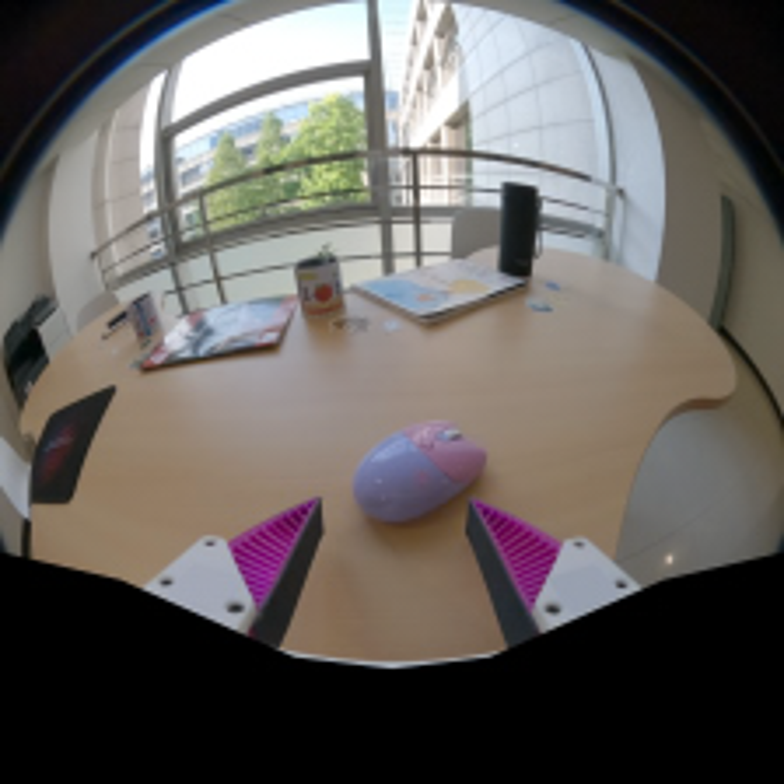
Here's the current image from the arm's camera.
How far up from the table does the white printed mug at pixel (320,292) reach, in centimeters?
8.6 centimeters
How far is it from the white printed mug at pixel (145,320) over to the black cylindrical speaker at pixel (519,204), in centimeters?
82.4 centimeters
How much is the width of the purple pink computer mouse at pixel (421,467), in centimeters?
5.7 centimeters
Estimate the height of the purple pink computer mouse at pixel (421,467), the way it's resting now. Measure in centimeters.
4.0 centimeters
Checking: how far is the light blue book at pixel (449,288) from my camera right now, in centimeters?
50.4 centimeters
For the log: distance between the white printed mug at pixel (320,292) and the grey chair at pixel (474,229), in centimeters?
105.7 centimeters
